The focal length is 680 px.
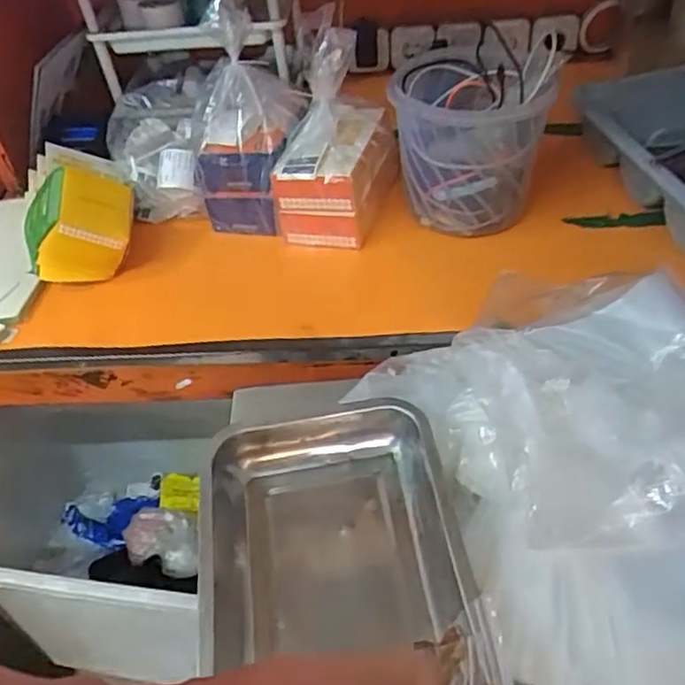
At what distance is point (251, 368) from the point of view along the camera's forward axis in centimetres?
80.8

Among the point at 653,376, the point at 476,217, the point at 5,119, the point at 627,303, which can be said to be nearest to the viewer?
the point at 653,376

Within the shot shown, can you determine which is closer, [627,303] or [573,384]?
[573,384]

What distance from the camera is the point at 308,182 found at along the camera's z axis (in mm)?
876

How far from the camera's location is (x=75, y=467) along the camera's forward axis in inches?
62.05

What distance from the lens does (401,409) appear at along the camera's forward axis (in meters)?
0.64

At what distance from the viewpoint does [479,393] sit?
0.63m

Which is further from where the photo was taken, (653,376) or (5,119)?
(5,119)

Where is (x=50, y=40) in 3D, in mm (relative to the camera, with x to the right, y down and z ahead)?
(-479, -497, 1122)

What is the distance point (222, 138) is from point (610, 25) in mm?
777

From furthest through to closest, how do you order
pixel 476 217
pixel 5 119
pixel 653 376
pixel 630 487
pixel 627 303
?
1. pixel 5 119
2. pixel 476 217
3. pixel 627 303
4. pixel 653 376
5. pixel 630 487

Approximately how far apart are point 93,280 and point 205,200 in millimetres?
192

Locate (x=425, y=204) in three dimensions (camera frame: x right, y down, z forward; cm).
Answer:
(10.8, -17.9, 88.9)

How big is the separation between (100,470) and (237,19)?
1.04m

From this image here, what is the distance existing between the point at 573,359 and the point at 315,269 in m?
0.44

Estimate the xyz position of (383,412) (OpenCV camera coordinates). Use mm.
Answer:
(39, 66, 643)

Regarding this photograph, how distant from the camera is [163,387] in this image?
84.4 centimetres

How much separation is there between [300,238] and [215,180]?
141 mm

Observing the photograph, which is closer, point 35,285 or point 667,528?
point 667,528

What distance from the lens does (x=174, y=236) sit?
99.1 cm

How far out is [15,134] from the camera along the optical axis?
125.1 cm

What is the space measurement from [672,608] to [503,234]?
51.6cm

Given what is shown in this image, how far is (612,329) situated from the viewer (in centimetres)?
66.1
